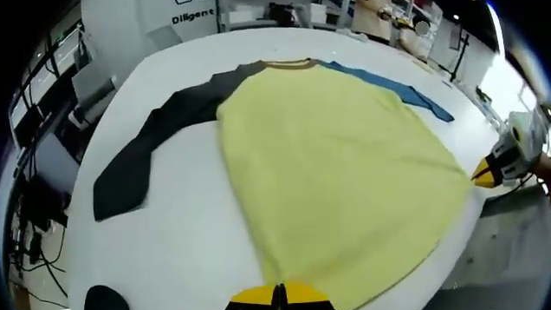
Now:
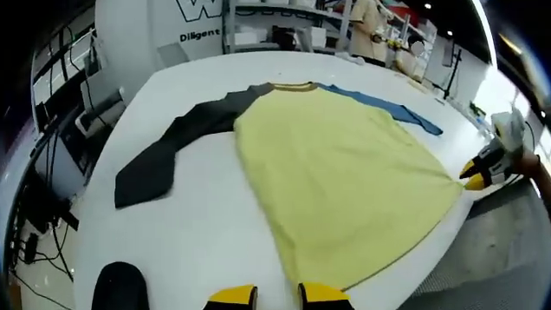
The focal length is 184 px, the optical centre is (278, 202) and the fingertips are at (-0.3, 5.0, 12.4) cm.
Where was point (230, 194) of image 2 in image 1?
[210, 202]
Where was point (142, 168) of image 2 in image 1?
[118, 174]
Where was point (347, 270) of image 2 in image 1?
[346, 293]
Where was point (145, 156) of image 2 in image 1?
[120, 160]
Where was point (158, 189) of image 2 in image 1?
[133, 200]
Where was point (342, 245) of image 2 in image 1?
[340, 264]
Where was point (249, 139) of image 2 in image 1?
[234, 129]
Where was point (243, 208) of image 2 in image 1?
[224, 220]
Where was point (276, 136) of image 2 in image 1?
[265, 125]
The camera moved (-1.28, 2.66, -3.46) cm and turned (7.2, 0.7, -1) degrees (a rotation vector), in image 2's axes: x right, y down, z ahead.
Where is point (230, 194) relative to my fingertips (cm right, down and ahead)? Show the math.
Match in image 1: (210, 202)
Lens distortion: small
Without the rotation = (210, 202) rotated by (-7.2, -0.7, 1) degrees = (207, 224)
Shift in y = 224 - 194 = 30 px
Pixels from centre = 224 - 202 = 22 px
Depth = (focal length * move down - pixels from centre * move ahead) / shift = (184 * 2.66 - 22 * (-3.46)) / 30 = (489.44 - (-76.12)) / 30 = 565.56 / 30 = 18.9 cm
Right of the camera: about -5.0 cm
Down from the camera: about -0.7 cm
Offset = (right, down, depth) - fingertips = (-5.0, -0.7, 18.9) - (-0.3, 5.0, 12.4) = (-4.7, -5.7, 6.5) cm
Between the fingers? no
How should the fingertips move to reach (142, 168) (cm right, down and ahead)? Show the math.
Match in image 1: (118, 174)
Lens distortion: too large to triangulate
Depth: about 19.8 cm
Right of the camera: about -18.6 cm
Down from the camera: about -4.6 cm
Offset = (right, down, depth) - fingertips = (-18.6, -4.6, 19.8) - (-0.3, 5.0, 12.4) = (-18.3, -9.6, 7.4) cm
Between the fingers? no
